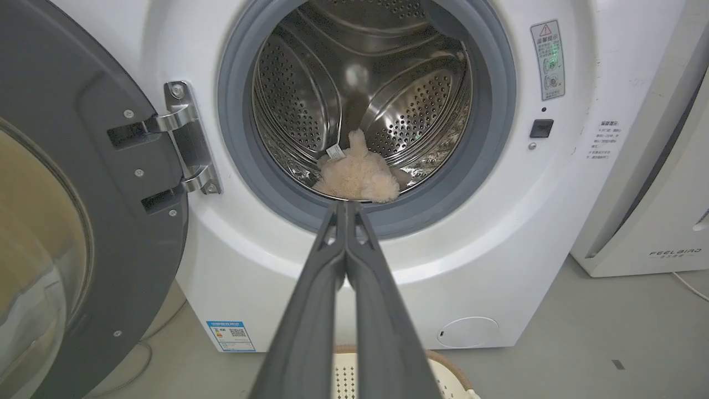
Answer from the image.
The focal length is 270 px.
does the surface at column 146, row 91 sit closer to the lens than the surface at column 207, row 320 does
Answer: yes
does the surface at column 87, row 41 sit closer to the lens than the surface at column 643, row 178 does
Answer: yes
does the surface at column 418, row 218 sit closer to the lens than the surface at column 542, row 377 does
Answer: yes
